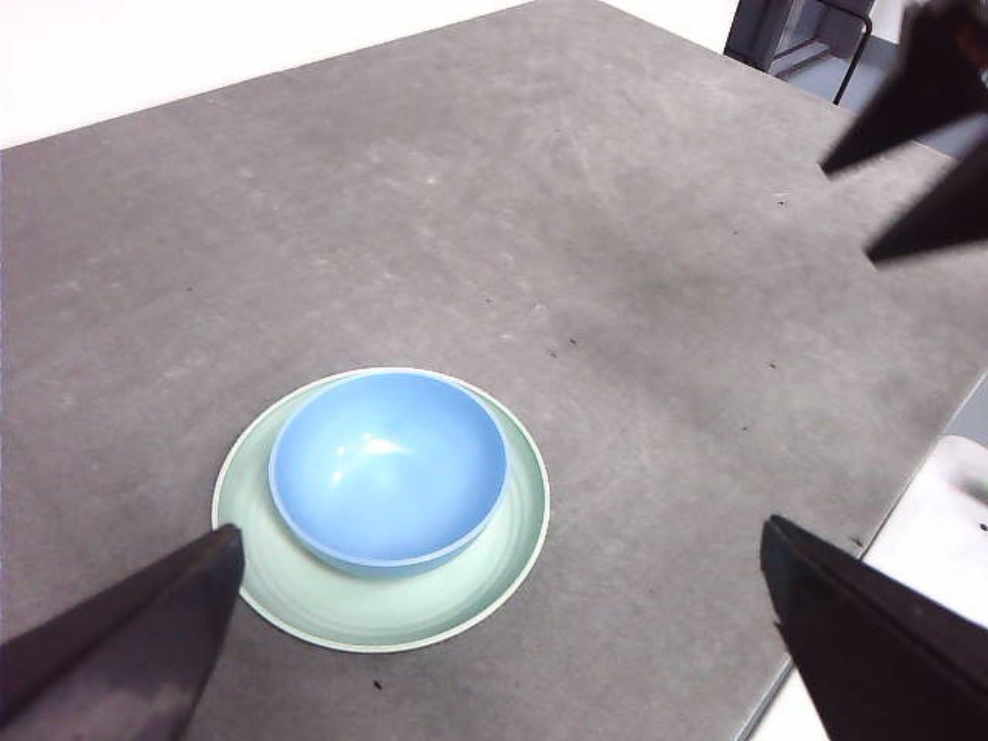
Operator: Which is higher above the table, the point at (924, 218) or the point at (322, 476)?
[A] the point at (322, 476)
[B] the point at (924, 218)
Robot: B
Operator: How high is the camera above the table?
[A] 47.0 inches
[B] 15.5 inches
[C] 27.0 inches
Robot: B
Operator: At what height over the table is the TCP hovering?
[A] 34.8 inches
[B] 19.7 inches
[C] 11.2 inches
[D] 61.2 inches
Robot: C
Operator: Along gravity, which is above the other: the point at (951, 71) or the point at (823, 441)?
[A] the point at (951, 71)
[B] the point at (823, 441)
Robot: A
